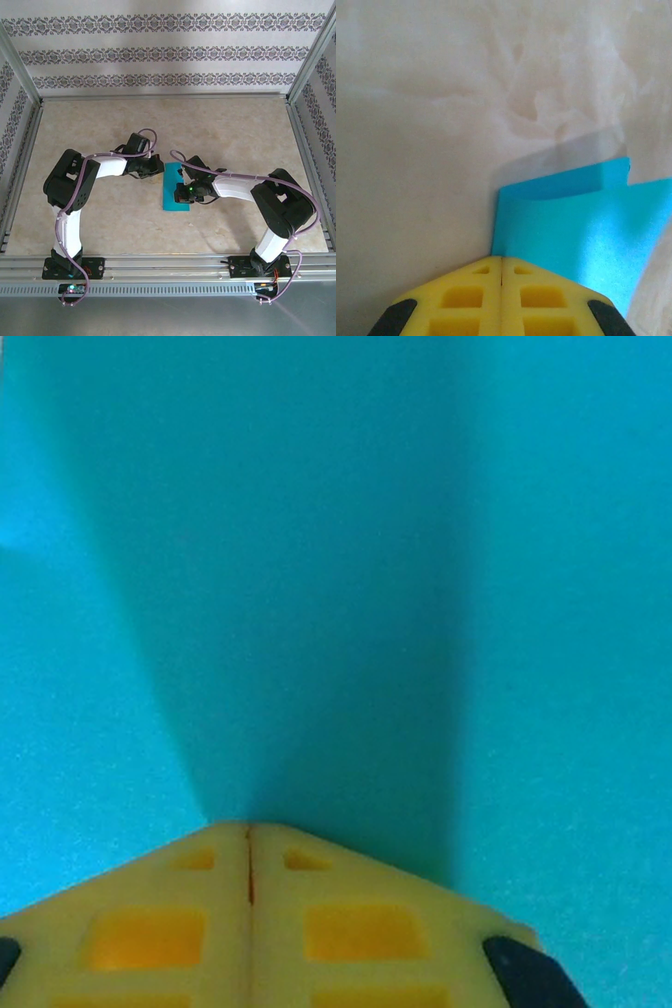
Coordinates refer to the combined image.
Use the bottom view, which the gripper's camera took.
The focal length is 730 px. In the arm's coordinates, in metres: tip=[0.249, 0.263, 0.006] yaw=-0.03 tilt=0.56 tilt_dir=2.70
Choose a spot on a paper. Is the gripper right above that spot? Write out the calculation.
Paper: at (392, 469)
Going straight down, the gripper lands at: (249, 861)
Error right in the picture: about 0.016 m
Error up in the picture: about 0.052 m
Picture right, in the arm's axes = (cos(yaw), sin(yaw)) = (cos(-0.03), sin(-0.03)) = (1.000, -0.030)
Picture up, in the arm's axes = (-sin(yaw), cos(yaw)) = (0.030, 1.000)
Move = error right * picture right + error up * picture up = 0.016 * (1.000, -0.030) + 0.052 * (0.030, 1.000) = (0.018, 0.052) m
Goal = tip + move = (0.249, 0.263) + (0.018, 0.052) = (0.267, 0.315) m
Length of the move = sqrt(0.018^2 + 0.052^2) = 0.055 m
Lined up (within 0.02 m)? 0.055 >= 0.02, so no
